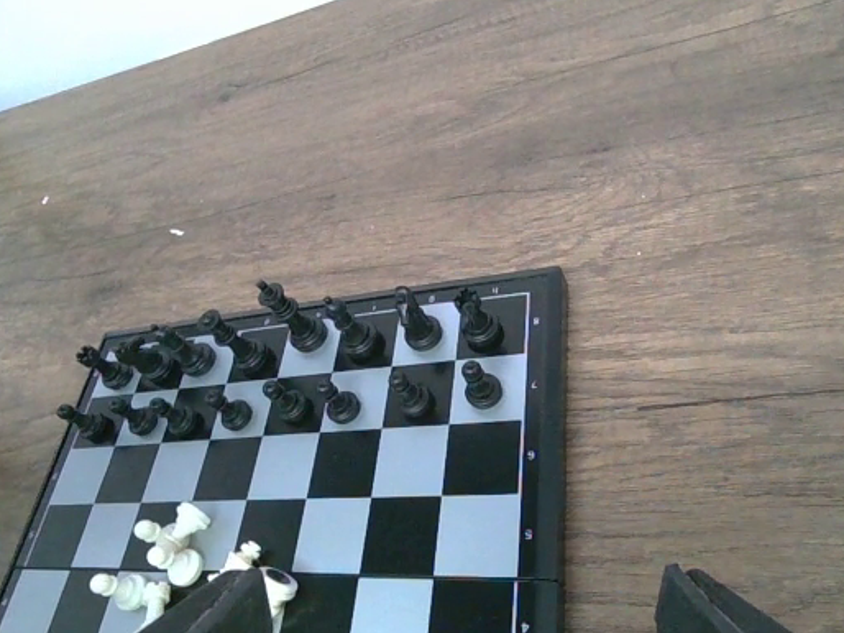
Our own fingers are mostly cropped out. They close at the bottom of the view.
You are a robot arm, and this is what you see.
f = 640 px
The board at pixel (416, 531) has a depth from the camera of 255 millimetres.
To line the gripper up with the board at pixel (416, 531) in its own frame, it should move 17 millimetres left and 91 millimetres down.
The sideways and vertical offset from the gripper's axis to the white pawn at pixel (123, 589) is 150 millimetres left and 133 millimetres down.
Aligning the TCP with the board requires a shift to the left.
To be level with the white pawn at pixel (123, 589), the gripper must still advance 144 millimetres.
